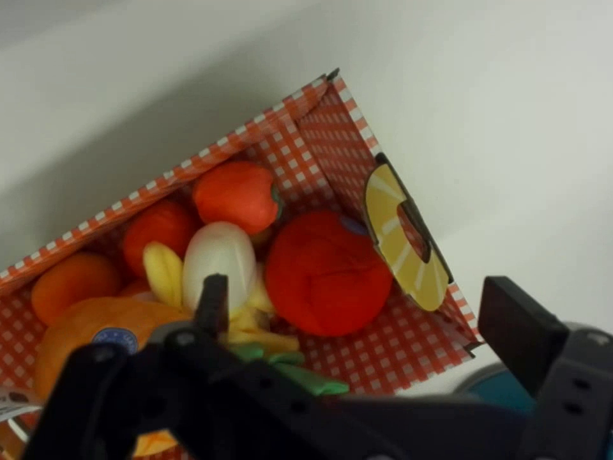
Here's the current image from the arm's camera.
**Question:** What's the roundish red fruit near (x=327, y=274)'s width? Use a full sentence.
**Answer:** The physical width of the roundish red fruit near (x=327, y=274) comes out to 7.9cm.

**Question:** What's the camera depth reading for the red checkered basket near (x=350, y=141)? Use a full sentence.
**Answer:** Looking through the camera, the red checkered basket near (x=350, y=141) is about 24.9cm away.

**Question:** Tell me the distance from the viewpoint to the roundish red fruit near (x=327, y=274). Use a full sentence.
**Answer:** The photo places the roundish red fruit near (x=327, y=274) at a depth of 27.9cm.

